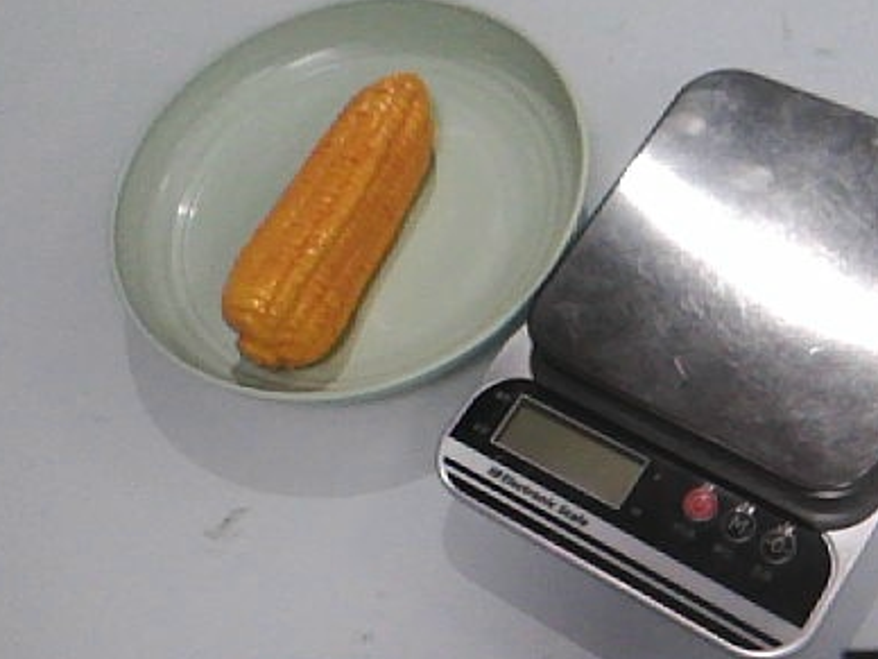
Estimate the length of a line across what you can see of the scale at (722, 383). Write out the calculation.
Actual span ≈ 19.8 cm
Edge pixels: (605, 578), (866, 114)
Span in the image = √((866 − 605)² + (578 − 114)²) = 532 px
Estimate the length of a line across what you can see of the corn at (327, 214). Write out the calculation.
Actual span ≈ 4.5 cm
Edge pixels: (286, 192), (389, 248)
Span in the image = √((389 − 286)² + (248 − 192)²) = 117 px
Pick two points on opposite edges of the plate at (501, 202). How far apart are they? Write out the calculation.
Actual span ≈ 19.5 cm
Edge pixels: (118, 199), (580, 199)
Span in the image = 580 − 118 = 462 px
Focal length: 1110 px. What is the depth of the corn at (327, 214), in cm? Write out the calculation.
Distance from the camera = focal length × actual span / span in the image = 1110 × 4.5 / 117 = 42.7 cm
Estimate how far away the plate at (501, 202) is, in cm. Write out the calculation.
Distance from the camera = focal length × actual span / span in the image = 1110 × 19.5 / 462 = 46.9 cm
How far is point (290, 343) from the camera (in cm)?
41.6
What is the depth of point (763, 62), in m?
0.49
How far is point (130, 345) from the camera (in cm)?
46.9
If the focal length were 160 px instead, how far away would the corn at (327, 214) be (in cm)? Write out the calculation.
Distance from the camera = focal length × actual span / span in the image = 160 × 4.5 / 117 = 6.2 cm
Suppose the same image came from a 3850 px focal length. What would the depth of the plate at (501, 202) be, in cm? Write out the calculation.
Distance from the camera = focal length × actual span / span in the image = 3850 × 19.5 / 462 = 162.5 cm
